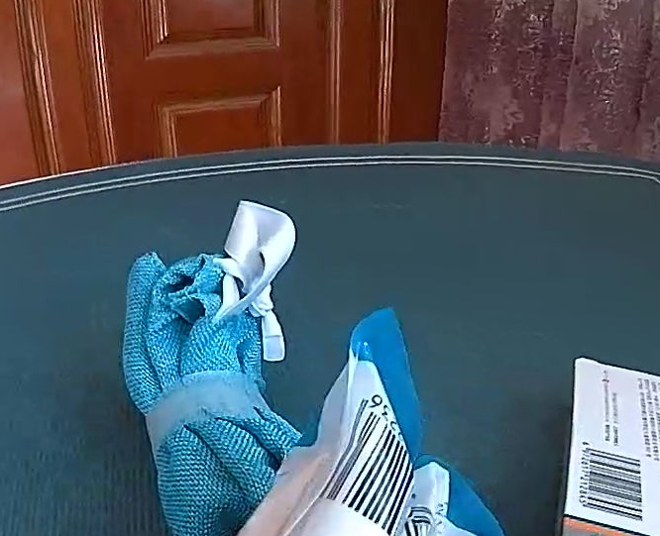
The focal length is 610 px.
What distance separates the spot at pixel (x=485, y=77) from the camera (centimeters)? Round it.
around 71 centimeters

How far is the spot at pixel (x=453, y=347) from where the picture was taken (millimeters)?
around 234 millimeters

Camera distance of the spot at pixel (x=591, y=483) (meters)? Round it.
around 0.14 meters

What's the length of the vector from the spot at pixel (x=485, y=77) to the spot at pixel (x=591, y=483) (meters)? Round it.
around 0.65 meters

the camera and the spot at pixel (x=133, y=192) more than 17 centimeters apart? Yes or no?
yes

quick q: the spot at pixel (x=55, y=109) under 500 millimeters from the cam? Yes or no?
no

